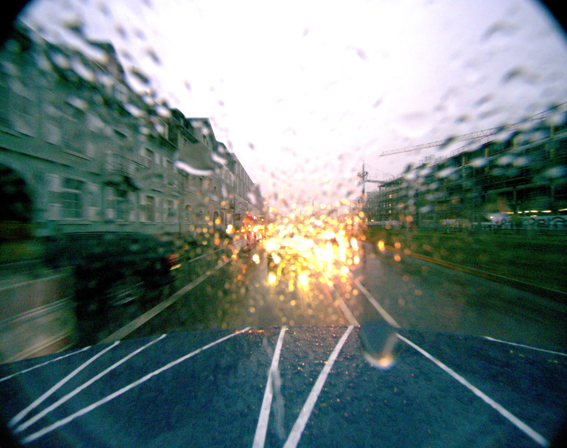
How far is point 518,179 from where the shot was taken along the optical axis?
1709 inches

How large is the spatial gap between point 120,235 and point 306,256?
11.5 m

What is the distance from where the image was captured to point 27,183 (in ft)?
25.4

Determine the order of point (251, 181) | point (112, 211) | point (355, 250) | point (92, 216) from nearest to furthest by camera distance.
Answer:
point (92, 216), point (112, 211), point (355, 250), point (251, 181)

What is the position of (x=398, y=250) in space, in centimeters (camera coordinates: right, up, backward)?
(680, -147, -1186)

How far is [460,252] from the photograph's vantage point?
1238cm

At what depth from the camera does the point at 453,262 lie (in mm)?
8181

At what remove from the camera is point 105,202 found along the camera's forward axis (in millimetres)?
11148

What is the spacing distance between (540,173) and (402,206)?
38672 millimetres

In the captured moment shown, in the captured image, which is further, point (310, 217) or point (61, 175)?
point (310, 217)

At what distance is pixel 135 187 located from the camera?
43.9ft

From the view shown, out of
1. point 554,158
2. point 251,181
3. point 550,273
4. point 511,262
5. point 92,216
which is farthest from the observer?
point 251,181

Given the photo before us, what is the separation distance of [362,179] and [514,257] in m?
16.9

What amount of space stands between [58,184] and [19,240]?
106 inches

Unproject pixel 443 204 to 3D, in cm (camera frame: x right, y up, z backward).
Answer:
(4680, 628, -5849)

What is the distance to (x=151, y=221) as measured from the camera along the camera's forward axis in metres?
15.4

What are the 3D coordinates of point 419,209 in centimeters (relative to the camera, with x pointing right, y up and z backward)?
(4853, 590, -7176)

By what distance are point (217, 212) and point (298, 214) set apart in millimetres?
25354

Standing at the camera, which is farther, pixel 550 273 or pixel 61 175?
pixel 61 175

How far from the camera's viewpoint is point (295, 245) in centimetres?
913

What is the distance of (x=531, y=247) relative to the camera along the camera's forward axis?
1635 cm

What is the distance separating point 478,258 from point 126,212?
65.0 ft

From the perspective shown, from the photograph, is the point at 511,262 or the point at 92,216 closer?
the point at 511,262
